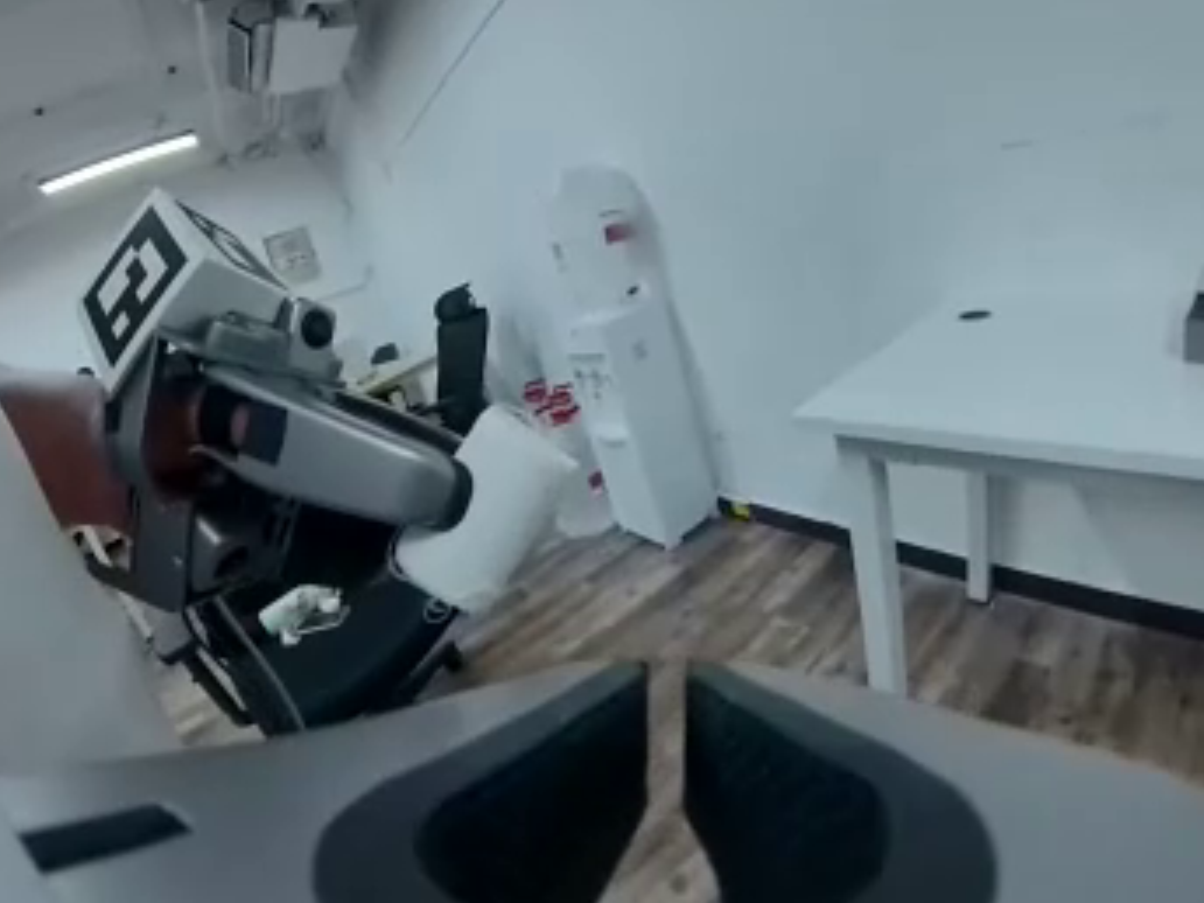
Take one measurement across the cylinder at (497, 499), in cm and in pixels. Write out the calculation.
Actual size ≈ 6.5 cm
Opposite edges: (435, 594), (539, 436)
Size in pixels = √((539 − 435)² + (594 − 436)²) = 189 px
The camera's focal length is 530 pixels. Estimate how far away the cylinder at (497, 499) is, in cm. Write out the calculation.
Depth = focal length × actual size ÷ size in pixels = 530 × 6.5 ÷ 189 = 18.2 cm
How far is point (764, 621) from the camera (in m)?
1.411
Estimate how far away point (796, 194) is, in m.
1.229
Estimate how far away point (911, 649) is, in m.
1.159
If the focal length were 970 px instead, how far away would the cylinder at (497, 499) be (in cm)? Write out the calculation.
Depth = focal length × actual size ÷ size in pixels = 970 × 6.5 ÷ 189 = 33.4 cm
